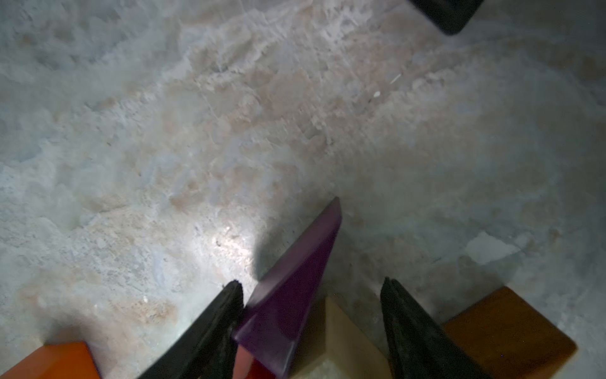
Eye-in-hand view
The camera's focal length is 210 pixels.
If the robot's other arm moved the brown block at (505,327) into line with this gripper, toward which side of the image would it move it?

Left.

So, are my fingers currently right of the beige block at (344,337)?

No.

